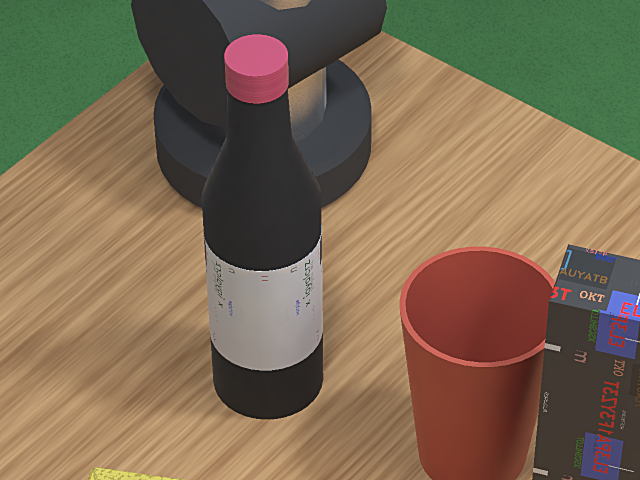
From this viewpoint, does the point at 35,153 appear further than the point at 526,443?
Yes

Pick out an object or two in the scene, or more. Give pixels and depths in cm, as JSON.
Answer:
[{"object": "bottle", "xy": [263, 245], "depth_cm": 111.7}]

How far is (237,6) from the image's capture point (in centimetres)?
122.0

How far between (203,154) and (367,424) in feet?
0.653

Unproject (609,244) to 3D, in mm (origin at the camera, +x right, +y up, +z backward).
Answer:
(166, -3, -1302)

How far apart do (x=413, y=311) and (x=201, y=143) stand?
230mm

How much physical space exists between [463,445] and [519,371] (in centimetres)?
6.5

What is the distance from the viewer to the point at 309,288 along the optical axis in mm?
1156

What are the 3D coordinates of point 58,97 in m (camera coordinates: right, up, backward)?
(-0.322, 0.175, -2.791)

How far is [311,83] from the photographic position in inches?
50.87

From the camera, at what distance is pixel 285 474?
118.6 cm

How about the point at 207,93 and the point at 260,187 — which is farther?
the point at 207,93

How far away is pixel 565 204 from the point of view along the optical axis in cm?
132.5

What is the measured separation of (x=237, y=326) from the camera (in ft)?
3.820

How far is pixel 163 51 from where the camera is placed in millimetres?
1279

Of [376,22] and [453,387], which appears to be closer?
[453,387]

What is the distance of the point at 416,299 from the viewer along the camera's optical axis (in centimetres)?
113.6

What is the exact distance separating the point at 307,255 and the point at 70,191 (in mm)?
246
